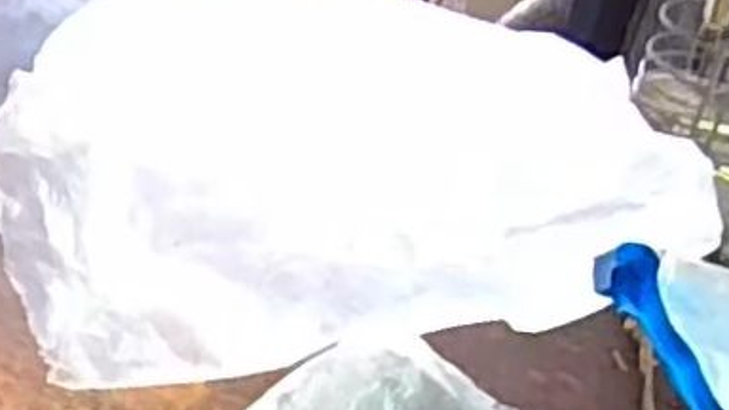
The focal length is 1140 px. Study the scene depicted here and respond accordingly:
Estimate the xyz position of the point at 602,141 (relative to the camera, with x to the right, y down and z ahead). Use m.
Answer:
(0.096, -0.025, 0.489)

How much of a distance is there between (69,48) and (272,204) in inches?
4.49

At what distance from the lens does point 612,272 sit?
423 millimetres

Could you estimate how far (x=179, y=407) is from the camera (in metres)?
0.45

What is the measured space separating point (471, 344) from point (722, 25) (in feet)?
0.69

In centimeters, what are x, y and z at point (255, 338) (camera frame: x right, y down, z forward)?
(-4.4, 5.5, 46.0)

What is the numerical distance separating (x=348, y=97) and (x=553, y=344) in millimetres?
141

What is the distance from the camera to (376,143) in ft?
1.69

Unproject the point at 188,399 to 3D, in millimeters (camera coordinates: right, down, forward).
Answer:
(-71, 79, 451)

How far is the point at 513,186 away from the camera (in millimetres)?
502

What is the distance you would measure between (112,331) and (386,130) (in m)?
0.16

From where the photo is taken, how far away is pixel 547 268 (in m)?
0.49

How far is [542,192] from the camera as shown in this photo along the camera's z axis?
1.626ft

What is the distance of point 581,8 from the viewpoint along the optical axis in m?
1.34

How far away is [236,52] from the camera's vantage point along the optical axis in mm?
519

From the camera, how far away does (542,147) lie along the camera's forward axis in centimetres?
50.1
